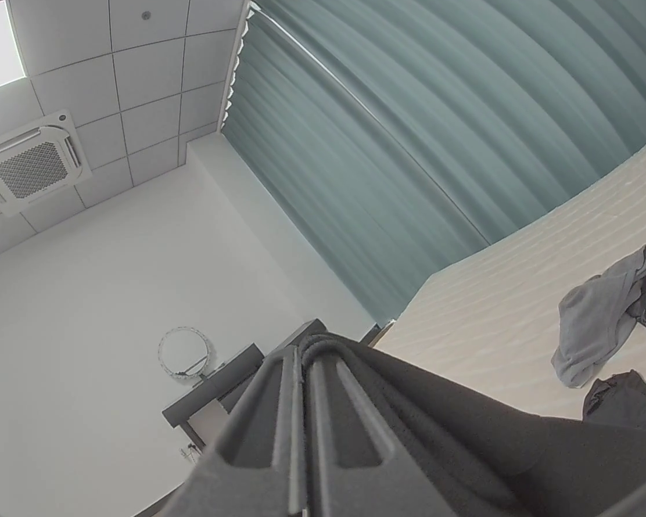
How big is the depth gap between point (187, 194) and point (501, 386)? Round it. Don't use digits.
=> two hundred fifty-five centimetres
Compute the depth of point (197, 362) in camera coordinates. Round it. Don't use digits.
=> two hundred seventy-four centimetres
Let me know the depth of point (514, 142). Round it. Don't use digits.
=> one hundred thirty-eight centimetres
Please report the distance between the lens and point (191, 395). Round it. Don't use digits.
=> two hundred thirty-four centimetres
